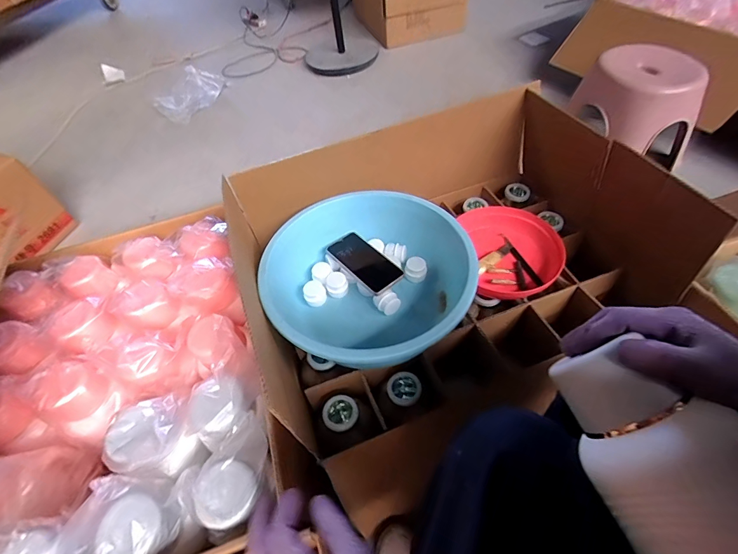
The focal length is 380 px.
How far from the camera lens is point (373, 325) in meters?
0.705

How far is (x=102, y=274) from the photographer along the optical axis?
0.774 m

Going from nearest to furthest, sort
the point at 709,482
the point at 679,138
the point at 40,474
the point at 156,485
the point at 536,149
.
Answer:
the point at 709,482
the point at 156,485
the point at 40,474
the point at 536,149
the point at 679,138

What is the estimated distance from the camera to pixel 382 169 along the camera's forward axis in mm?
859

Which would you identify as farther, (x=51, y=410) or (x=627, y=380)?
(x=51, y=410)

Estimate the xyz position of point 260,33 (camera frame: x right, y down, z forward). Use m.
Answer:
(-0.687, -1.533, 2.395)

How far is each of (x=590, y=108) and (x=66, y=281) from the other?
1772 millimetres

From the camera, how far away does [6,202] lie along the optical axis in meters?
1.019

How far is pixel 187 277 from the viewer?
2.315 feet

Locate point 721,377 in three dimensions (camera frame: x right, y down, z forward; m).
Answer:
(0.265, 0.075, 0.285)

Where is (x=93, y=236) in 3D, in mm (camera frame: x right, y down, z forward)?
(-906, -132, 1246)

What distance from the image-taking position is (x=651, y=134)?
1198 millimetres

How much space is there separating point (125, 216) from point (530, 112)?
126.6 centimetres

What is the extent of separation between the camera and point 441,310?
0.714 metres

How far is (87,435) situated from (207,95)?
1.592 m

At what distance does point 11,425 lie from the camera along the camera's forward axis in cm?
60.5

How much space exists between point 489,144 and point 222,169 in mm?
1058

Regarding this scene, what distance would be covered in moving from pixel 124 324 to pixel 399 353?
52.7 cm

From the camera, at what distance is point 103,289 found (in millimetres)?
776

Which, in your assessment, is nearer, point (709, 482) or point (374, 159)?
point (709, 482)

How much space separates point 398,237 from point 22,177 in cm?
106.9

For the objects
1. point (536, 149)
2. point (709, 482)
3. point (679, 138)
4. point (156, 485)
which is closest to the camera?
point (709, 482)

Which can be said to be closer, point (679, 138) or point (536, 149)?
point (536, 149)
